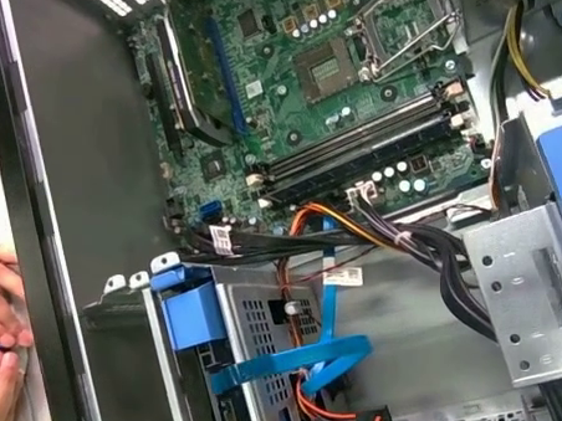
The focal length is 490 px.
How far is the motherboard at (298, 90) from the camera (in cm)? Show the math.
Real size ≈ 25.7 cm
Opposite edges: (152, 118), (463, 60)
Size in the image = √((463 - 152)² + (118 - 60)²) = 316 px
Depth = focal length · real size / size in the image = 490 · 25.7 / 316 = 39.9 cm
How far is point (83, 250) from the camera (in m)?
0.291
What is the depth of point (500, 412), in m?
0.324
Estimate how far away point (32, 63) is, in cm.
29.8
